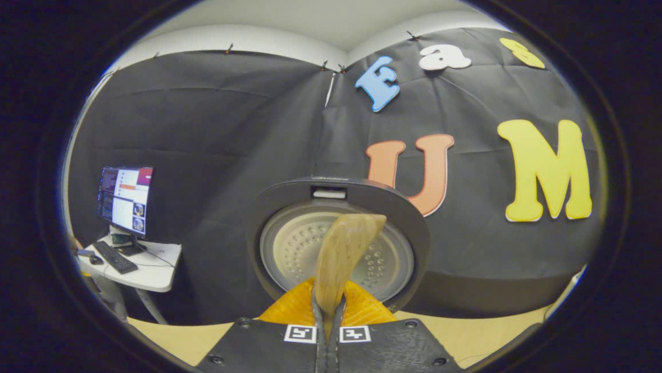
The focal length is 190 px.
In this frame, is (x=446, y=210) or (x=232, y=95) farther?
(x=232, y=95)

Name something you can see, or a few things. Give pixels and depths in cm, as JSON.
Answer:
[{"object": "spoon handle", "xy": [344, 251], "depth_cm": 9.6}, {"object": "lid", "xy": [283, 254], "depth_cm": 16.8}]

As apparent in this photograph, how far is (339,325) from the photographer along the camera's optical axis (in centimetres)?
6.7

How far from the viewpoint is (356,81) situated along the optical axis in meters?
0.910

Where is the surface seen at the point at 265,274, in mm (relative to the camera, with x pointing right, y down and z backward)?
(-71, 105, -173)

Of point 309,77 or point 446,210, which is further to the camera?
point 309,77

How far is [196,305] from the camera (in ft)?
2.056

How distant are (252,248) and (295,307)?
0.102 meters

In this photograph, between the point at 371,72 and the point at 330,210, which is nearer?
the point at 330,210

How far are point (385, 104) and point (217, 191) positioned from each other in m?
0.932

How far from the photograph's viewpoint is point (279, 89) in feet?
3.042

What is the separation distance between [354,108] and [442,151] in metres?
0.551

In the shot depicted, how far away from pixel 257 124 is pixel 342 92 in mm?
530

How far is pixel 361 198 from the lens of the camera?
13.7 cm

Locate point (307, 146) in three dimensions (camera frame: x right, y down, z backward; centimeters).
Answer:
(-12.0, -24.1, -95.4)

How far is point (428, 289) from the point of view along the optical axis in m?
0.431

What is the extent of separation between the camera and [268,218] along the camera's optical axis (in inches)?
6.25

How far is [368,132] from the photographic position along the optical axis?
78.4cm
